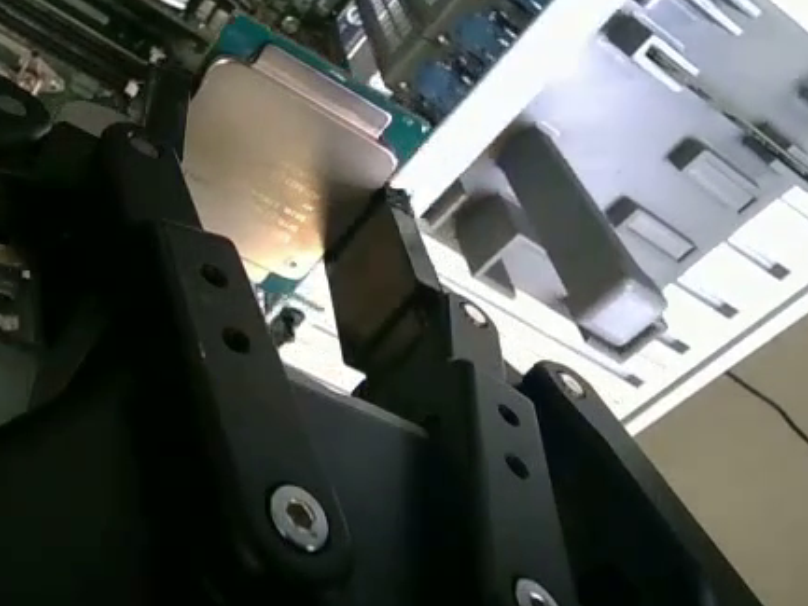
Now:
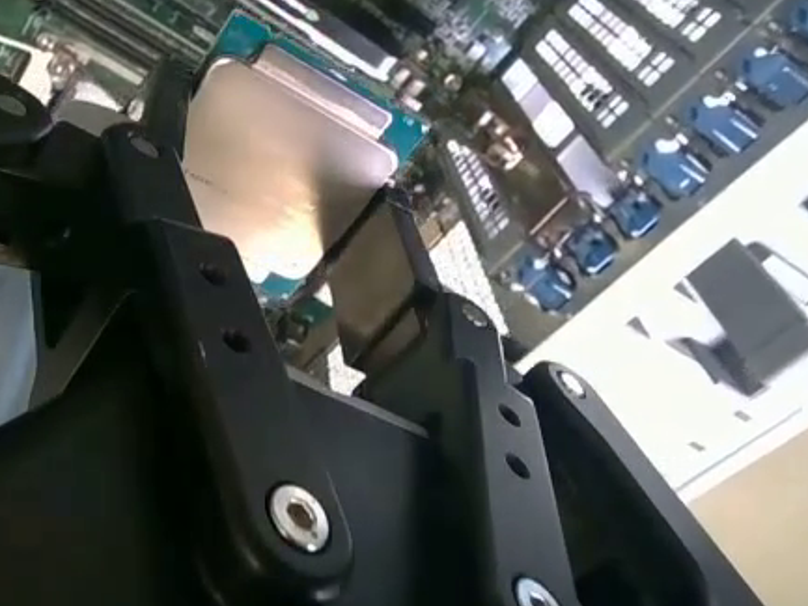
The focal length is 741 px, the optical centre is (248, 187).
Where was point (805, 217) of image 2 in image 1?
[670, 171]
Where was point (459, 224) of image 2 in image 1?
hidden
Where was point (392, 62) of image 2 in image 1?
out of view
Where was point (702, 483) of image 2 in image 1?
hidden
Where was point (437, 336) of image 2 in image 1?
on the gripper
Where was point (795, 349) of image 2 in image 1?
[606, 288]
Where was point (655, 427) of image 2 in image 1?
hidden
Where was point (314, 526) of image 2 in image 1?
on the gripper
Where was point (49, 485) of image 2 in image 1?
on the gripper
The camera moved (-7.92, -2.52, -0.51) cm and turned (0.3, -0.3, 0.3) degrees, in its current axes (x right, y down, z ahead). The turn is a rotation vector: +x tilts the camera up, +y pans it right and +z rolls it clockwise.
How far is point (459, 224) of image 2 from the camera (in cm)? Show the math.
Match in image 1: hidden, so can't triangulate
Depth: about 36.4 cm
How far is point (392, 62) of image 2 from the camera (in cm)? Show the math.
Match in image 1: out of view, so can't triangulate
Depth: about 29.2 cm
